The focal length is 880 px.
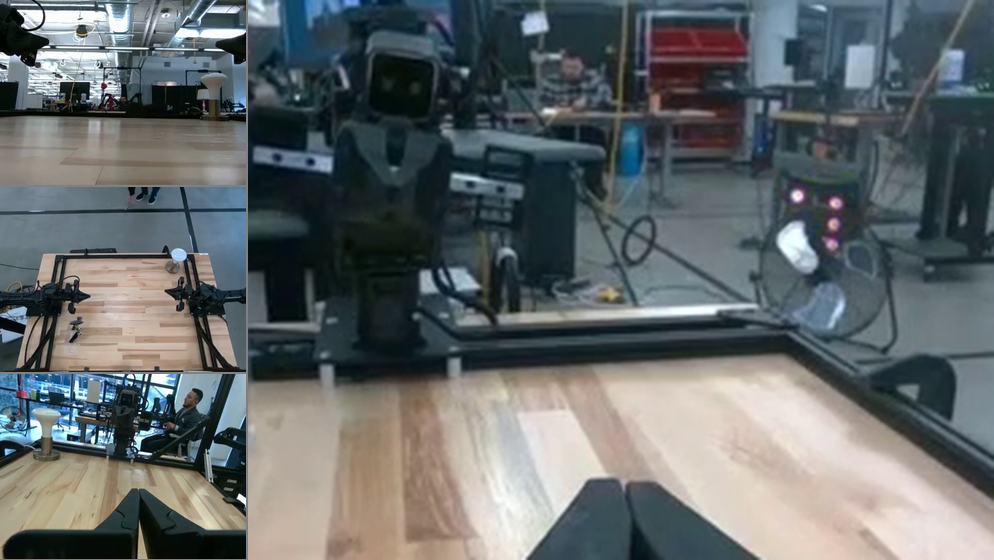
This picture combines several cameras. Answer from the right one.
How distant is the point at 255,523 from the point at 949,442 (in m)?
0.445

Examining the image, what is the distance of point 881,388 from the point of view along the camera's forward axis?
68.9 centimetres

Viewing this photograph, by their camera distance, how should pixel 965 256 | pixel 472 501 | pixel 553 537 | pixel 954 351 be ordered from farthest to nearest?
pixel 965 256 > pixel 954 351 > pixel 472 501 > pixel 553 537

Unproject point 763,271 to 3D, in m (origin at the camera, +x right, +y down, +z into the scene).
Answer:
(0.579, -0.030, 3.713)

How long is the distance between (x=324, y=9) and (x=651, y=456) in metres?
0.969

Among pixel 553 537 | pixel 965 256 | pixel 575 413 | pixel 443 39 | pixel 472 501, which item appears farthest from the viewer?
pixel 965 256

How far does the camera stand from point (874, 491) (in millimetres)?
555

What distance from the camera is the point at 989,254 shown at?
480.5 centimetres

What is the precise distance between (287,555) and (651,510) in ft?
1.353

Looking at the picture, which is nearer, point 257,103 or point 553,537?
point 553,537

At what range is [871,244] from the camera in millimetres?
3778

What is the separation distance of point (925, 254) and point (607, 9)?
2.062 meters

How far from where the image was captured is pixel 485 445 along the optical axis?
23.34 inches

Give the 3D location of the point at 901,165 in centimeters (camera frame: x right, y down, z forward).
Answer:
(146.4, -59.1, 485.5)

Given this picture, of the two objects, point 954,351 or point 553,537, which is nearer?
point 553,537

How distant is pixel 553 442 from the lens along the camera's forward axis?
1.978 feet

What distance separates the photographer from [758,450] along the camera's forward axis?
23.93 inches

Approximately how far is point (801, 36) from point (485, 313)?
4525 mm

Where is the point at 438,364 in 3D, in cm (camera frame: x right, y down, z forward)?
(-15.5, 7.2, 72.6)

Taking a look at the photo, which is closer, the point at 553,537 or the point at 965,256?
the point at 553,537

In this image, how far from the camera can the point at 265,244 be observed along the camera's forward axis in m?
1.048

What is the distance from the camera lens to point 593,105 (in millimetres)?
4745

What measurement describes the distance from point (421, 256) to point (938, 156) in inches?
176.29
